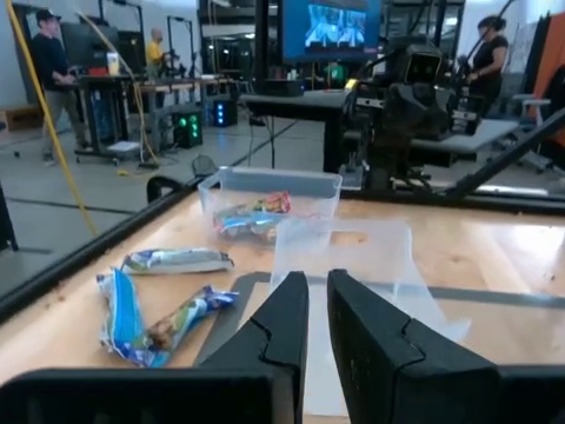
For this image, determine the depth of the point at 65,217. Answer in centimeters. 292.6 centimeters.
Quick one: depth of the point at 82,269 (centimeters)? It's 47.2 centimeters away.
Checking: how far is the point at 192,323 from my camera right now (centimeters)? Estimated at 36.6 centimeters.
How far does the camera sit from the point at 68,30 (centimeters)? Roughly 356.0 centimeters from the viewpoint.
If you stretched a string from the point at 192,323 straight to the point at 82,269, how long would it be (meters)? roughly 0.198 meters
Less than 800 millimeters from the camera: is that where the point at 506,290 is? Yep.
